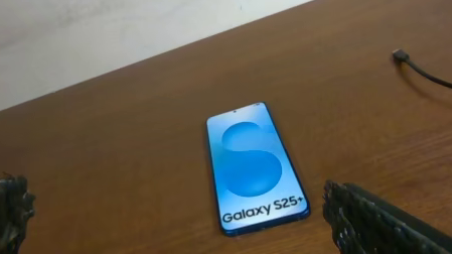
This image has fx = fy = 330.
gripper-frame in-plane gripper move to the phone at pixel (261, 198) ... right 7 cm / down 15 cm
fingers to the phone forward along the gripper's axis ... 14 cm
